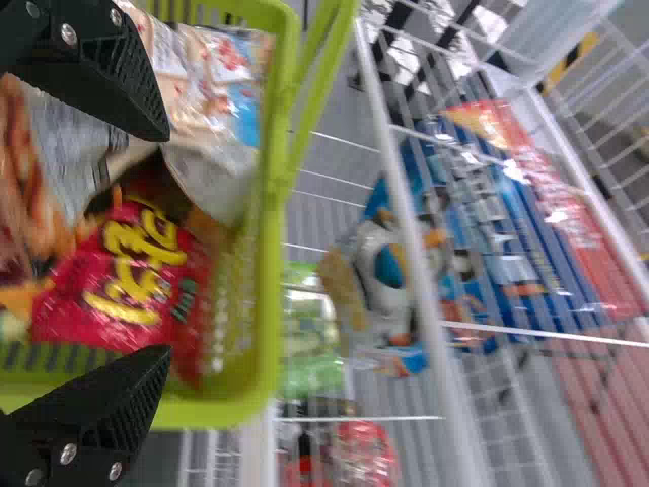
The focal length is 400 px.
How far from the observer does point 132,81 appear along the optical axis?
126 mm

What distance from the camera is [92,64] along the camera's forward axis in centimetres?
10.9

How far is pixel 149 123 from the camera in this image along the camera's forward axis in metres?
0.14

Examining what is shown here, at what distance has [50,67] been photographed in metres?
0.11
